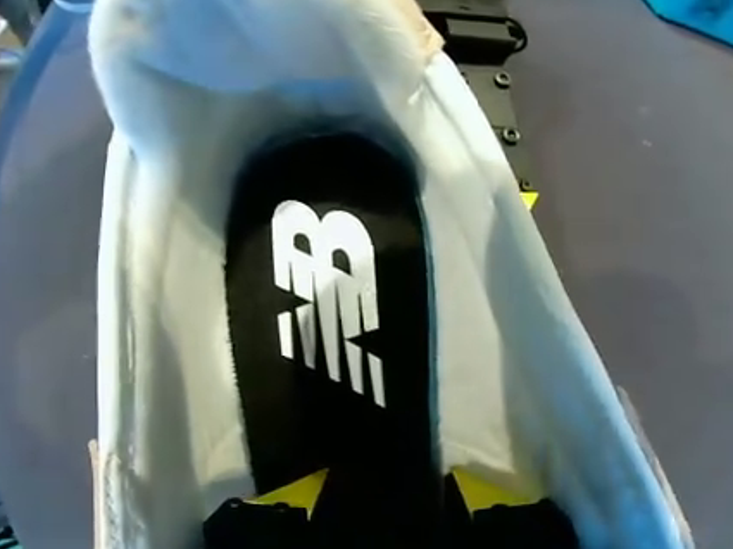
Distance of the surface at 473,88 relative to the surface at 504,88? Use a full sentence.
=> Taking depth into account, the surface at 504,88 and the surface at 473,88 are 1.1 centimetres apart.
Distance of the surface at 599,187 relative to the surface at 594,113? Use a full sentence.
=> Taking depth into account, the surface at 594,113 and the surface at 599,187 are 4.3 centimetres apart.
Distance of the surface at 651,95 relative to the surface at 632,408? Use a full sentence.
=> Taking depth into account, the surface at 632,408 and the surface at 651,95 are 17.2 centimetres apart.
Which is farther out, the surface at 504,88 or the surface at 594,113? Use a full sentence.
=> As for the surface at 504,88 and the surface at 594,113, the farther away is the surface at 594,113.
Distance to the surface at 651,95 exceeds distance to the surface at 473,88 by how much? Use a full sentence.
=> Seen from the camera, the surface at 651,95 lies further off than the surface at 473,88 by about 4.3 centimetres.
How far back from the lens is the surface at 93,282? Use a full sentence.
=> The distance from the camera to the surface at 93,282 comes out to 16.0 centimetres.
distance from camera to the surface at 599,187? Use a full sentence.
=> The distance from the camera to the surface at 599,187 is 13.7 centimetres.
